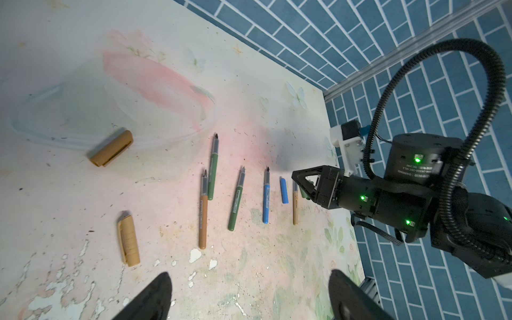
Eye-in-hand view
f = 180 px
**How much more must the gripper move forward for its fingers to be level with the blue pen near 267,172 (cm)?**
Approx. 30.8 cm.

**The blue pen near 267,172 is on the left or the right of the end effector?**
My answer: right.

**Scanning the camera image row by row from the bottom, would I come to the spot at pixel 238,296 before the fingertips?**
Yes.

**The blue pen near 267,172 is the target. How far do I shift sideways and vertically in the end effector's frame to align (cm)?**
It's 4.0 cm right and 10.3 cm down.

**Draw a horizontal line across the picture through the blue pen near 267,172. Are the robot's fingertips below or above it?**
In the picture, the robot's fingertips are below the blue pen near 267,172.

